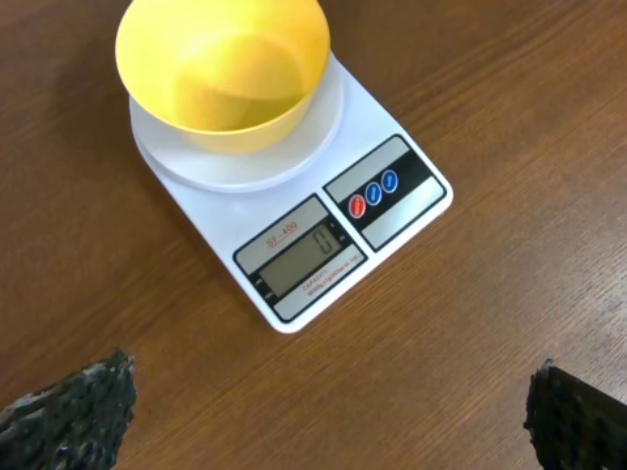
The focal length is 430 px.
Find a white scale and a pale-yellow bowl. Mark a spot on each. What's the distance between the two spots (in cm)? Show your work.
White scale: at (301, 234), depth ≈ 27.3 cm
Pale-yellow bowl: at (222, 59), depth ≈ 28.4 cm
Difference in the image plane ≈ 12.9 cm
Depth difference = 28.4 − 27.3 = 1.1 cm
Total distance = √(difference in the image plane² + depth difference²) = √(12.9² + 1.1²) = 12.9 cm
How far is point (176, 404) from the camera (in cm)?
25.9
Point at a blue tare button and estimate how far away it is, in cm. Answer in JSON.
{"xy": [391, 178], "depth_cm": 28.8}
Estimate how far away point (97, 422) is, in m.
0.081
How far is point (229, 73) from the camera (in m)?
0.281
